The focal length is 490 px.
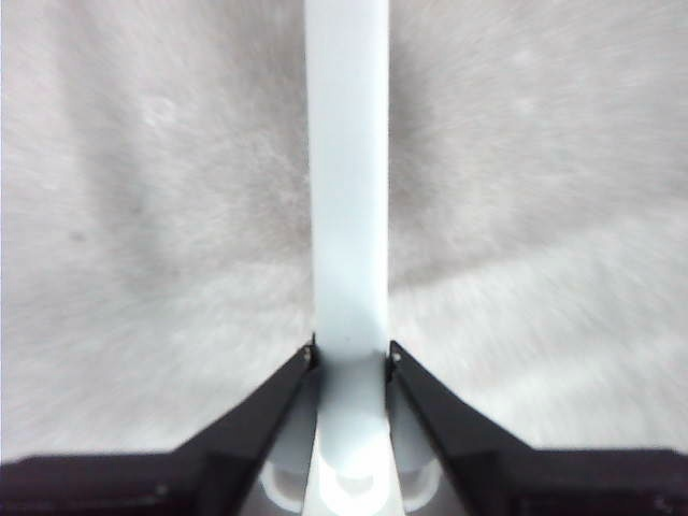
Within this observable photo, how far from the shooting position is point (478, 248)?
0.22 meters

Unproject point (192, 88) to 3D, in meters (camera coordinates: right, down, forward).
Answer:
(-0.072, -0.077, 0.222)

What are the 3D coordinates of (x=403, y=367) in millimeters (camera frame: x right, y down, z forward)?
(12, 25, 112)

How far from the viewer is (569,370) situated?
0.725 feet

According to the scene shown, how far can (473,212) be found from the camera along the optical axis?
0.22 meters

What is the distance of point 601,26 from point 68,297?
0.888 feet

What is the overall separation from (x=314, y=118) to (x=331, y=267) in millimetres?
34

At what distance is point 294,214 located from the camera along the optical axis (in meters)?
0.22

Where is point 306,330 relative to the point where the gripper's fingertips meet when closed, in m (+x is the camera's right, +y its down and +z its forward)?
(-0.020, 0.006, 0.087)

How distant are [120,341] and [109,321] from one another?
1.0 cm

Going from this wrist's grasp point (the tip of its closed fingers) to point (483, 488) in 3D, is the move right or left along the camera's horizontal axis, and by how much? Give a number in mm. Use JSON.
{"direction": "right", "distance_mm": 17}

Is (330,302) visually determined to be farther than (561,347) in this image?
No

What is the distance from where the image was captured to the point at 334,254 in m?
0.11

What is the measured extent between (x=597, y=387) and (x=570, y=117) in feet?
0.40

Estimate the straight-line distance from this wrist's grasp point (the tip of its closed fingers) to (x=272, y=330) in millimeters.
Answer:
94

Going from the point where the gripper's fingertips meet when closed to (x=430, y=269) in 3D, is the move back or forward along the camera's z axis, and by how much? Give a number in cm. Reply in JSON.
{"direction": "forward", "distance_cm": 8.8}

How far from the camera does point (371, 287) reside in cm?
11.3

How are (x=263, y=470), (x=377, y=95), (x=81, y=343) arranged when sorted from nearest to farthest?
(x=263, y=470), (x=377, y=95), (x=81, y=343)

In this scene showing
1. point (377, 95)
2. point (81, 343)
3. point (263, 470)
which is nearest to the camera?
point (263, 470)

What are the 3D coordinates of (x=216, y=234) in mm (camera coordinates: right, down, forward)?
(-61, -11, 220)

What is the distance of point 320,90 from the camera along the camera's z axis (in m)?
0.11

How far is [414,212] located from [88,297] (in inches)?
5.92

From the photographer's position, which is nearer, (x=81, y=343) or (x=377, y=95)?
(x=377, y=95)

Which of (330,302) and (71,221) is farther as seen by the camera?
(71,221)

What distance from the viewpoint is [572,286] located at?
0.727ft

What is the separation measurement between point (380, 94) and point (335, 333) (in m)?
0.06

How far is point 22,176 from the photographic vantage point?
0.22 metres
